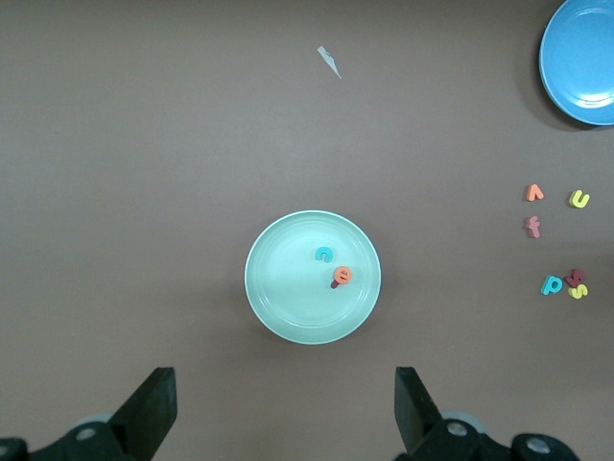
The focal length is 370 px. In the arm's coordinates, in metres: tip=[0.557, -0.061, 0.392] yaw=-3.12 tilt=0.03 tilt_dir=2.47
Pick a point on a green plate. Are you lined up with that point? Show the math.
Green plate: pixel (278, 307)
Where the gripper would land: (296, 248)
Gap right in the picture ≈ -0.028 m
Gap up in the picture ≈ -0.089 m
Picture right, in the arm's axes = (cos(yaw), sin(yaw)) = (cos(-3.12), sin(-3.12)) = (-1.000, -0.022)
Picture up, in the arm's axes = (-sin(yaw), cos(yaw)) = (0.022, -1.000)
Move = gap right × picture right + gap up × picture up = -0.028 × (-1.000, -0.022) + (-0.089) × (0.022, -1.000) = (0.026, 0.090) m
Target = tip + move = (0.557, -0.061) + (0.026, 0.090) = (0.583, 0.029) m
Distance to move = √(0.026² + 0.090²) = 0.094 m
Lined up (within 0.02 m)? 0.094 ≥ 0.02, so no
